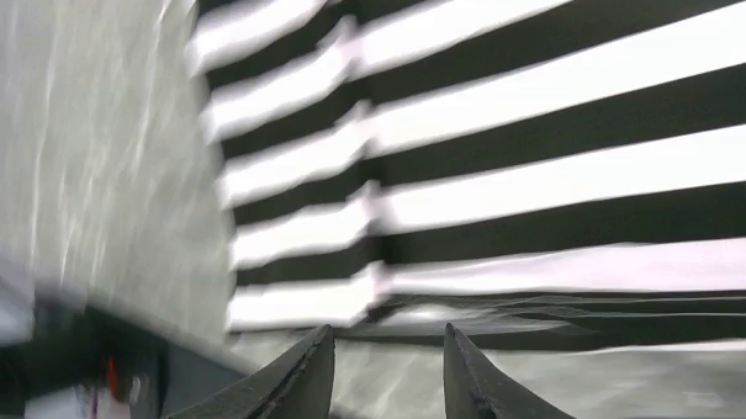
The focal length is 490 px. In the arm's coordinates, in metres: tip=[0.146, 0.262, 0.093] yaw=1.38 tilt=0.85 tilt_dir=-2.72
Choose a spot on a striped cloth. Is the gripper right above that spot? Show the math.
Striped cloth: at (544, 166)
Where the gripper would land: (498, 288)
Offset right in the picture ≈ 0.018 m
Offset up in the picture ≈ 0.053 m
Picture right, in the arm's axes = (cos(yaw), sin(yaw)) = (cos(1.38), sin(1.38)) = (0.190, 0.982)
Picture up, in the arm's axes = (-sin(yaw), cos(yaw)) = (-0.982, 0.190)
Move = offset right * picture right + offset up * picture up = 0.018 * (0.190, 0.982) + 0.053 * (-0.982, 0.190) = (-0.049, 0.028) m
New position = tip + move = (0.146, 0.262) + (-0.049, 0.028) = (0.097, 0.290) m
Distance to move = sqrt((-0.049)^2 + 0.028^2) = 0.056 m
Lined up (within 0.02 m)? 0.056 >= 0.02, so no
